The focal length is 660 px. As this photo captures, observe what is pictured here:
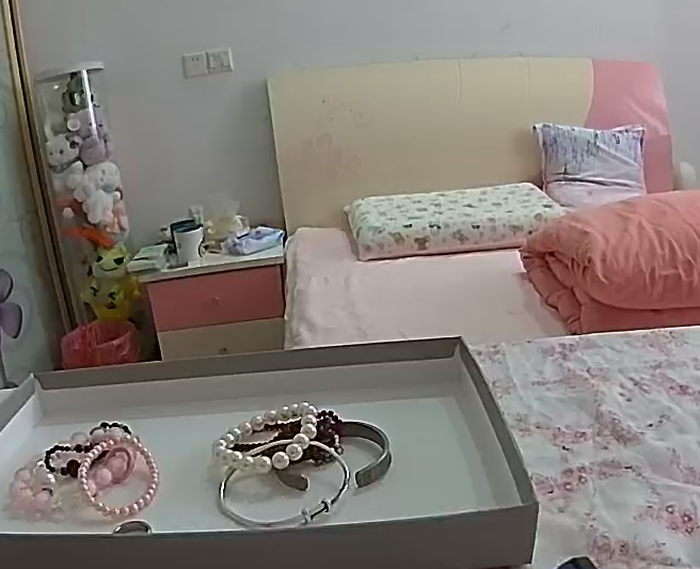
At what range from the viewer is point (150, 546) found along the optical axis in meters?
0.264

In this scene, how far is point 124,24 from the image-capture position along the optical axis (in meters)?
2.150

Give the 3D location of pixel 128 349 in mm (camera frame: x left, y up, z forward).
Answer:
(713, -202, 2040)

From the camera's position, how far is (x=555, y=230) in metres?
1.440

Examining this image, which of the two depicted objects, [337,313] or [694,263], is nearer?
[694,263]

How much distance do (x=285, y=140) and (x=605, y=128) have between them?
1170 millimetres

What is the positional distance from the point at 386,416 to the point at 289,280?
1527 mm

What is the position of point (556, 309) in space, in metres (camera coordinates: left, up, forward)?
(-0.470, -0.046, 1.451)

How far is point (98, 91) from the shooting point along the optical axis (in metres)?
2.124

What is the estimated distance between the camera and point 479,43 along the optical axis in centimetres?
226.4

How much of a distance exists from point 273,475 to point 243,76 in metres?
2.084

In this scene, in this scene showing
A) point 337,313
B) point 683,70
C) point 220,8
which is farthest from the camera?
point 683,70

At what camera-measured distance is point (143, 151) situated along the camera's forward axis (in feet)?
7.470

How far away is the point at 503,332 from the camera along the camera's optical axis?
136.0 cm

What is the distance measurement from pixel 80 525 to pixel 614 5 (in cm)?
256.9

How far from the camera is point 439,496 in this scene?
33.2 cm

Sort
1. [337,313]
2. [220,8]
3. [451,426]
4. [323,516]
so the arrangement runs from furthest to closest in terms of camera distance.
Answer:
[220,8] → [337,313] → [451,426] → [323,516]

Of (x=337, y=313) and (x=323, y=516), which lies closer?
(x=323, y=516)

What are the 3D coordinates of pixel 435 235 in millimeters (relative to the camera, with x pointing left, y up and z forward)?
(-250, 145, 1906)

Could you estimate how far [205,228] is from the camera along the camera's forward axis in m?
2.224

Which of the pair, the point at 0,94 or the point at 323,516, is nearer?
the point at 323,516

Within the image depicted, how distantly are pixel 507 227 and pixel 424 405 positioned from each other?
155.0 centimetres

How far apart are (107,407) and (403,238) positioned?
151.0cm
